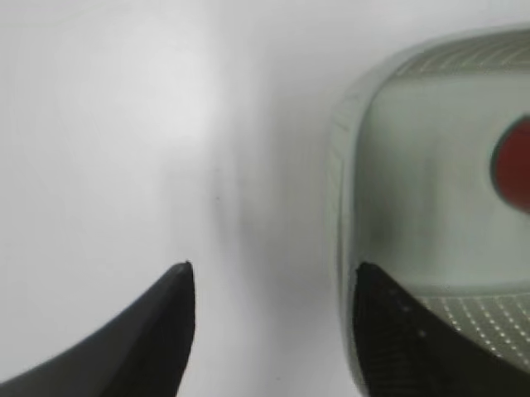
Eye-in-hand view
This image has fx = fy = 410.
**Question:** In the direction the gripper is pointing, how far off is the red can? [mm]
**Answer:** 110 mm

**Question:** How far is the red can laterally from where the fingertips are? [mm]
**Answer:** Right 131 mm

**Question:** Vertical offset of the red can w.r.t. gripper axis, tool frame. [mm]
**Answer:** Up 6 mm

